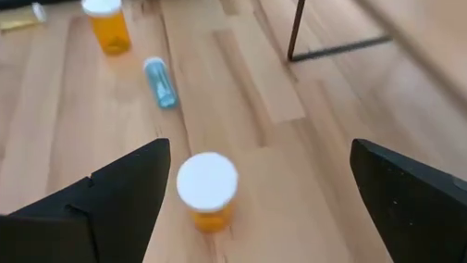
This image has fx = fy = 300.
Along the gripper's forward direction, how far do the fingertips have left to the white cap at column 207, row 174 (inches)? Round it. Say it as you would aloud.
Four inches.
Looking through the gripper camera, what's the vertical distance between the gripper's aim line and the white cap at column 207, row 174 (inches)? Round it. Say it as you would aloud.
Three inches down.
